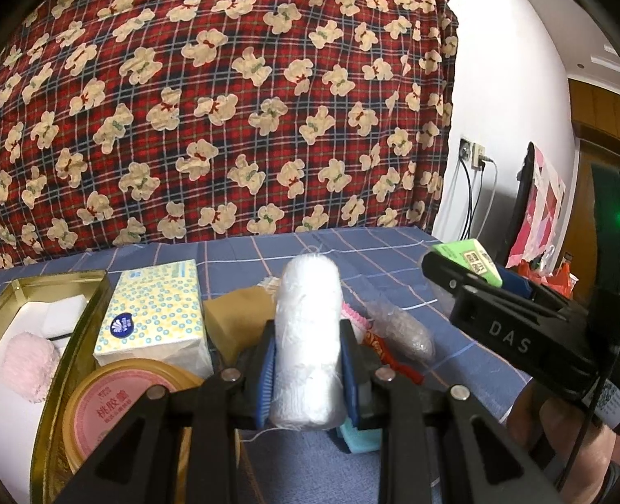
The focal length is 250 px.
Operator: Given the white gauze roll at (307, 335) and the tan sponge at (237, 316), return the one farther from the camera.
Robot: tan sponge
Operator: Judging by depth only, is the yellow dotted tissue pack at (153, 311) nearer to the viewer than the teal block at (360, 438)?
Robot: no
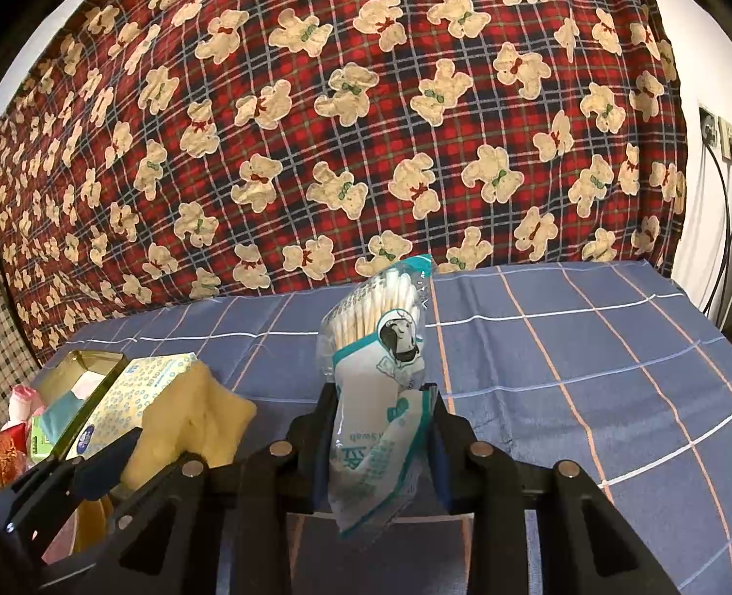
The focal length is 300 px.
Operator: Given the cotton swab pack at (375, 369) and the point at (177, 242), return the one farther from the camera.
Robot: point at (177, 242)
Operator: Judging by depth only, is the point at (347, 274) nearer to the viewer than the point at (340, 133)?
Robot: no
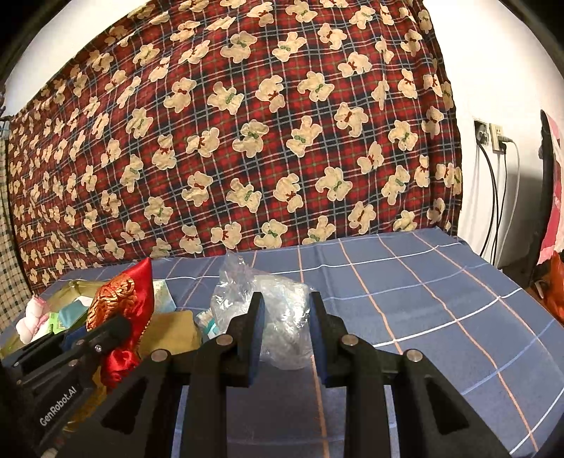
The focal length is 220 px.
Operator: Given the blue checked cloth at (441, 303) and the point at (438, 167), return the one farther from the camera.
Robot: point at (438, 167)
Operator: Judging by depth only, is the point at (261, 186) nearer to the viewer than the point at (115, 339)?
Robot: no
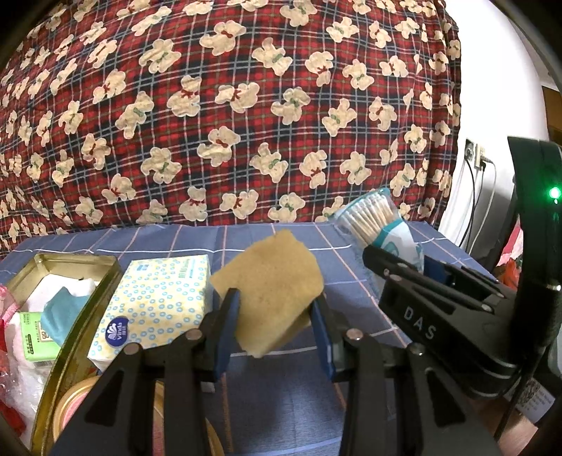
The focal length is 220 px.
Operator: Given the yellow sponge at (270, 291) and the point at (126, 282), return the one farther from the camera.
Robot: point at (126, 282)
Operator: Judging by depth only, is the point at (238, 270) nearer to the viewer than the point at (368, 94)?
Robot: yes
